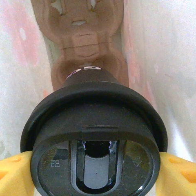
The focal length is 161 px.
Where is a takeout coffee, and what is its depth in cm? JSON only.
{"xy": [95, 143], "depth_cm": 7.4}
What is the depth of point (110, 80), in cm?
11.0
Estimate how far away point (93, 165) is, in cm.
7.6
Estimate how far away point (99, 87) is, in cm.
8.0
